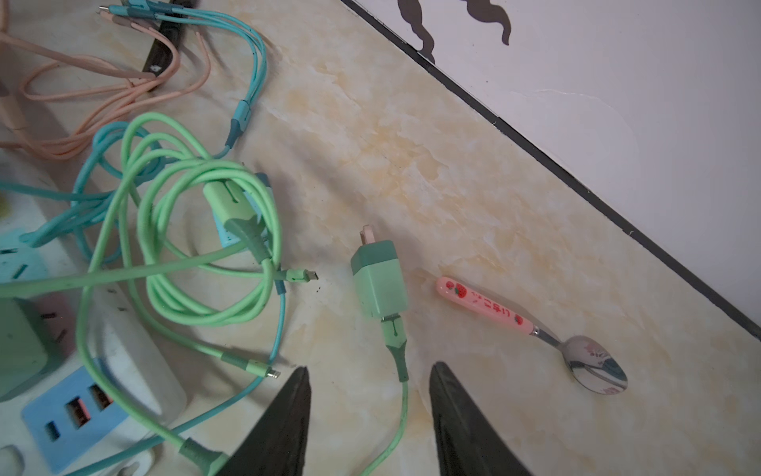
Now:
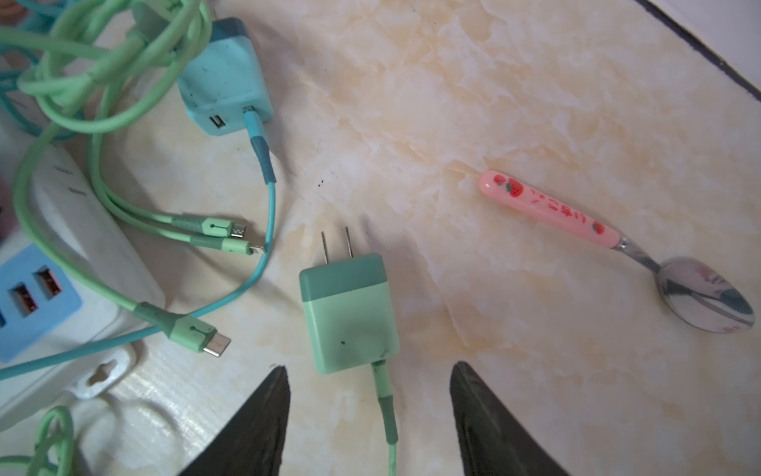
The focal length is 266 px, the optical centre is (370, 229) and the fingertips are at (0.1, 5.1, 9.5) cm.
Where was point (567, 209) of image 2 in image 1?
[497, 306]
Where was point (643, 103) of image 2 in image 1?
[541, 223]
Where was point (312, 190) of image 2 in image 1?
[311, 296]
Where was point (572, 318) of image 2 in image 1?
[509, 391]
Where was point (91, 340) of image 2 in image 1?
[143, 438]
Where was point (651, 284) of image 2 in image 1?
[560, 359]
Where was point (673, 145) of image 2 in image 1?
[563, 253]
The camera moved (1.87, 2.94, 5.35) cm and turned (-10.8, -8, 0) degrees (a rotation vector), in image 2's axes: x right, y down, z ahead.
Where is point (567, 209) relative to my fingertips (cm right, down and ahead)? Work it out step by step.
Same point in image 1: (497, 306)
Lens distortion: small, but non-square pixels can throw off triangulation
Depth by eye ≈ 15.5 cm
Right of the camera = (x − centre x) × depth ÷ focal length = (567 − 370) × 15.5 ÷ 266 = 11.5 cm
Down from the camera = (y − centre y) × depth ÷ focal length = (209 − 229) × 15.5 ÷ 266 = -1.2 cm
From the fingertips = (right, down, depth) − fingertips = (11.5, -1.2, 15.5) − (0.1, 5.1, 9.5) = (11.4, -6.3, 6.0) cm
Would closing now pinch that exact spot? no
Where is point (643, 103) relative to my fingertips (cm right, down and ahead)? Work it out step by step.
Same point in image 1: (541, 223)
Lens distortion: small, but non-square pixels can throw off triangulation
Depth by eye ≈ 19.1 cm
Right of the camera ≈ 19.6 cm
Down from the camera ≈ -8.4 cm
From the fingertips = (right, down, depth) − fingertips = (19.6, -8.4, 19.1) − (0.1, 5.1, 9.5) = (19.5, -13.5, 9.6) cm
Would closing now pinch that exact spot? no
